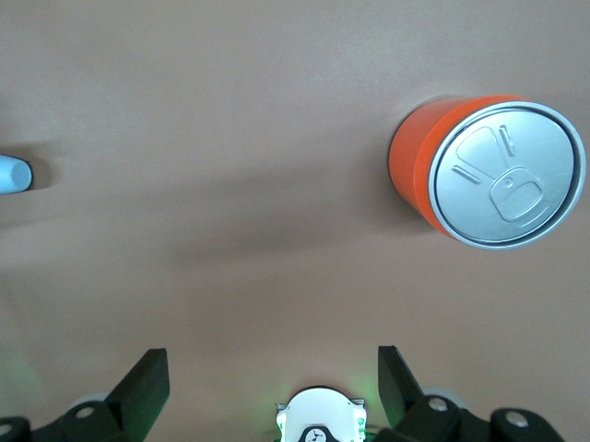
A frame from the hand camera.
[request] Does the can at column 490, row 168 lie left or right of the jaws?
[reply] right
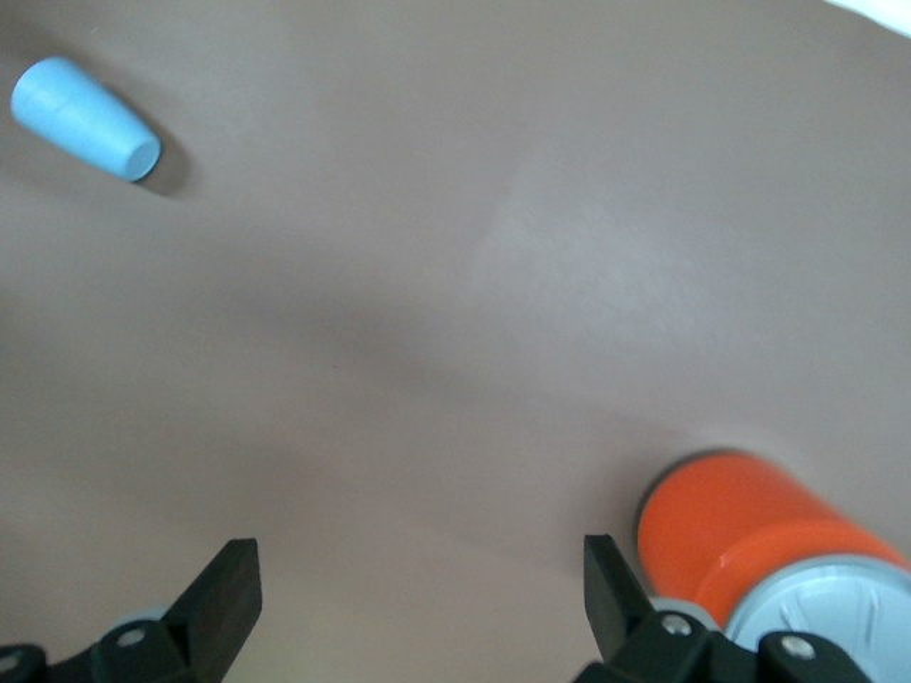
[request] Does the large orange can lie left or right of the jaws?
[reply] right
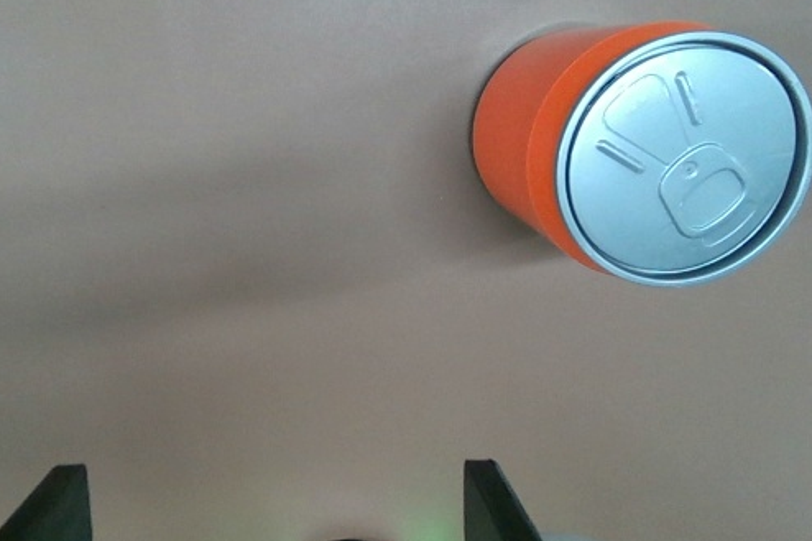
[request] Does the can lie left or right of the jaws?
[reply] right
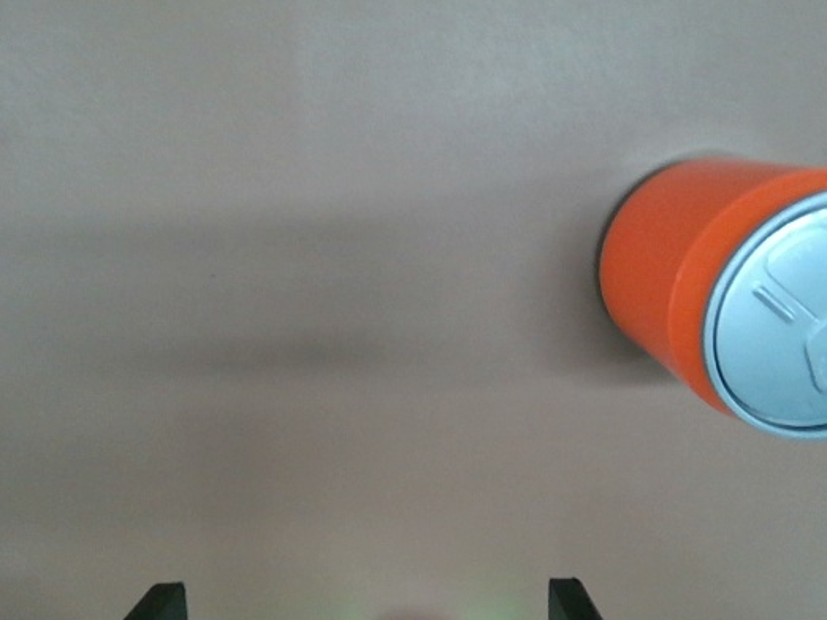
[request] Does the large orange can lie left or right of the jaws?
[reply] right
